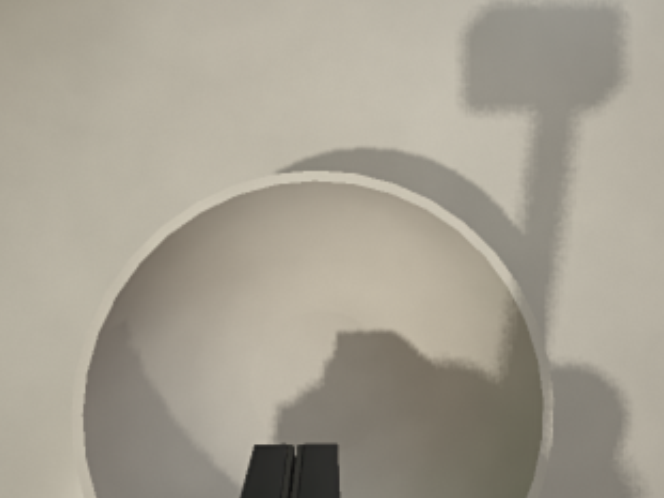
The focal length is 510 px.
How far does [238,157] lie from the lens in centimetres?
19.7

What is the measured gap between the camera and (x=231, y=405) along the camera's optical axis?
0.596ft

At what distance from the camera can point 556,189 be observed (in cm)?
19.5

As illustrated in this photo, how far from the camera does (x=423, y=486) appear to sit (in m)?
0.168

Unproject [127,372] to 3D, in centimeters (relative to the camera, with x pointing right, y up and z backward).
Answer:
(-6.2, -3.8, -15.6)

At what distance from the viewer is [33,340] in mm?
189

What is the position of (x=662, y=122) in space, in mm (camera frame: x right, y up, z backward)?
(132, 50, -198)

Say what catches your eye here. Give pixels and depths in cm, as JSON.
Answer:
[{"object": "bowl", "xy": [317, 360], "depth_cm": 18.4}]

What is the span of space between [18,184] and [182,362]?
0.305 feet

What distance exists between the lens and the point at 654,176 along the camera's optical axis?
0.196 m

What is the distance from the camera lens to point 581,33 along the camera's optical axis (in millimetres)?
202

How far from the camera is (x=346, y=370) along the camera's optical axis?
0.184 metres

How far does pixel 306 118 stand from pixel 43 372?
134 millimetres
